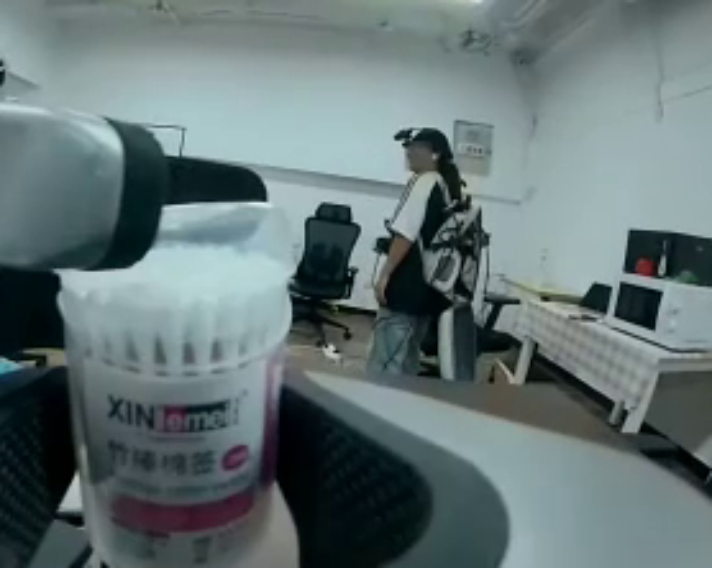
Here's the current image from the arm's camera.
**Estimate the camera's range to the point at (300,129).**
3.97 meters

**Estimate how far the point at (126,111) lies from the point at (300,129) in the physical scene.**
2.07 meters

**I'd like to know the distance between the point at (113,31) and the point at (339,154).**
3.14 meters

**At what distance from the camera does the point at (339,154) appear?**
4.09 meters

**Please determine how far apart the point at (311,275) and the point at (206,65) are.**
2.60 meters

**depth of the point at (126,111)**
3.58 meters

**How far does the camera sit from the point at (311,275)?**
3.77 meters

